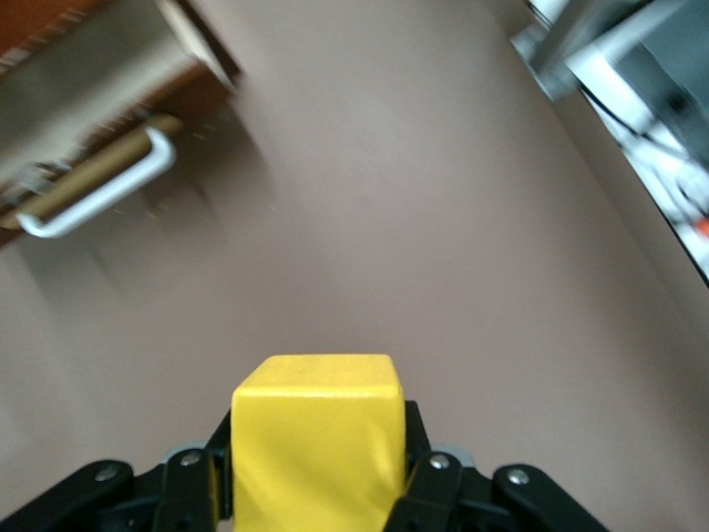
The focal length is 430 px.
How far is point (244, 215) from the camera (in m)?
0.570
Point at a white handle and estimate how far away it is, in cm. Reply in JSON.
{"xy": [161, 157], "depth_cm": 41.1}
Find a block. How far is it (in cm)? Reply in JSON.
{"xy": [318, 429], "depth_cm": 12.6}
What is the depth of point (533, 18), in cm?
54.4
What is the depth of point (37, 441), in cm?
58.8
